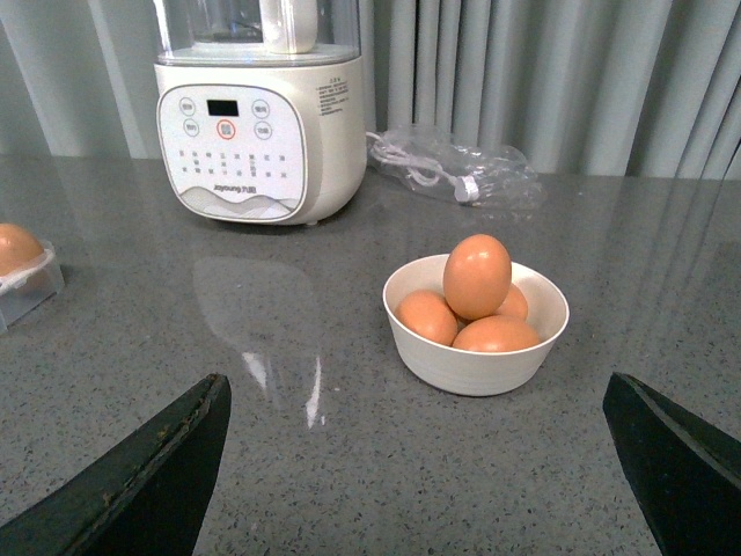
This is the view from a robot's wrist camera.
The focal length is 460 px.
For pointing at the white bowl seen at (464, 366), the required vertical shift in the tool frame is down.
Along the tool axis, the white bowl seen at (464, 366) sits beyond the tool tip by 0.128 m.
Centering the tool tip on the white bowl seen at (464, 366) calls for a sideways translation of 0.045 m right.
